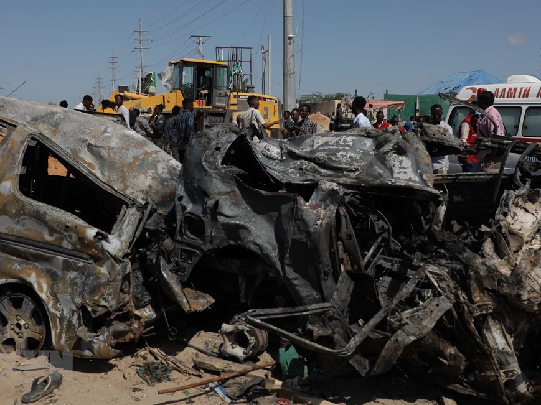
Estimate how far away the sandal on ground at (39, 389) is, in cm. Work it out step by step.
Edges: (20, 399), (62, 376)
Physical size ~ 32.6 cm
Size in pixels = sqrt((62 - 20)**2 + (399 - 376)**2) = 48 px
Focal length ~ 500 px
Depth = focal length * physical size / size in pixels = 500 * 32.6 / 48 = 339.6 cm
